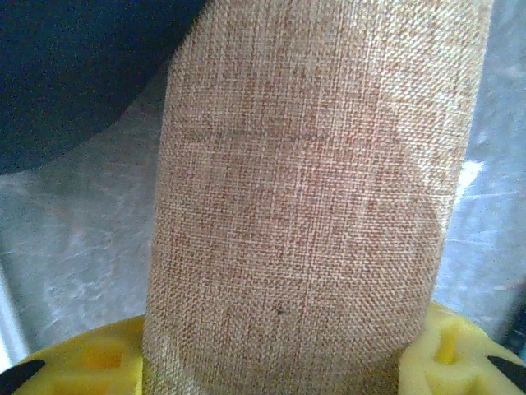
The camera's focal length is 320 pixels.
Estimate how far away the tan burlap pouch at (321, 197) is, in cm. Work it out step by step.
Actual size ≈ 6.0 cm
Edges: (158, 183), (451, 209)
Apparent size = sqrt((451 - 158)^2 + (209 - 183)^2) = 294 px
Distance = focal length * actual size / apparent size = 320 * 6.0 / 294 = 6.5 cm
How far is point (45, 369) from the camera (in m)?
0.061
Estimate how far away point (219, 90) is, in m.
0.061
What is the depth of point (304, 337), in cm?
6.3
